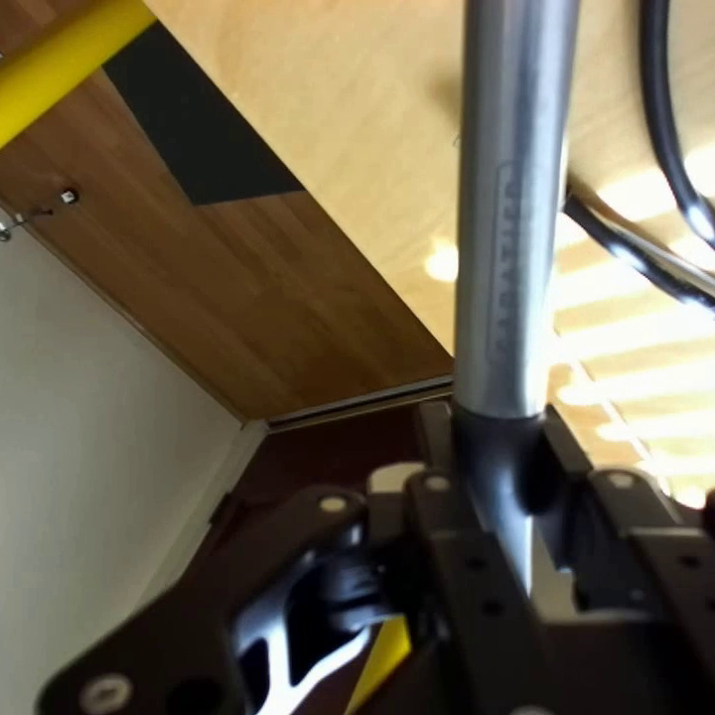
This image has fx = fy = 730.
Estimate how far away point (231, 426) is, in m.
2.152
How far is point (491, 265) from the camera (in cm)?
13.6
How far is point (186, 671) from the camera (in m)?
0.085
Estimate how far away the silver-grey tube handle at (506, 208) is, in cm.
13.7
